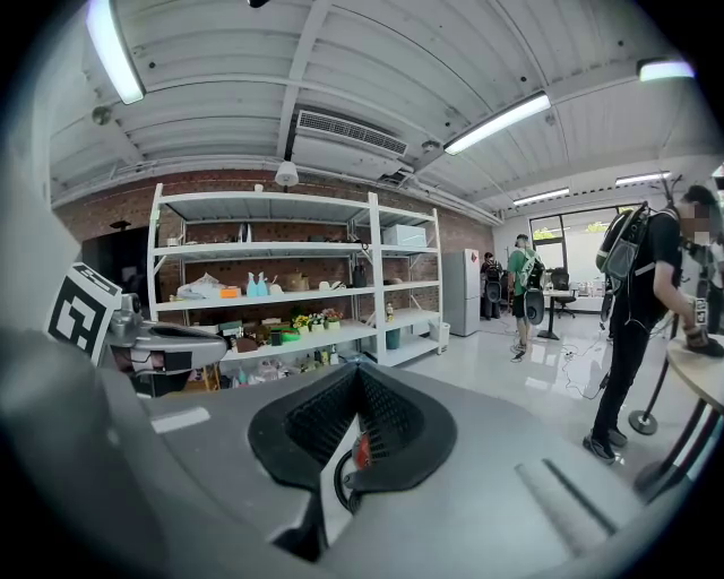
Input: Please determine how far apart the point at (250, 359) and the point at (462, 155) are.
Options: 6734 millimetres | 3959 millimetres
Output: 3959 millimetres
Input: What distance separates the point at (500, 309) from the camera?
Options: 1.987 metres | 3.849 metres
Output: 3.849 metres
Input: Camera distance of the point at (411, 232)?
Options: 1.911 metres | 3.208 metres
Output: 1.911 metres
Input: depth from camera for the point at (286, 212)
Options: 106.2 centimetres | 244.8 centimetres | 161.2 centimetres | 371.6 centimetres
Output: 161.2 centimetres
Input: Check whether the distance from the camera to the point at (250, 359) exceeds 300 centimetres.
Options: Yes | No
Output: No
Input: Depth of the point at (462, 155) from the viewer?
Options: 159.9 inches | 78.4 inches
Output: 78.4 inches
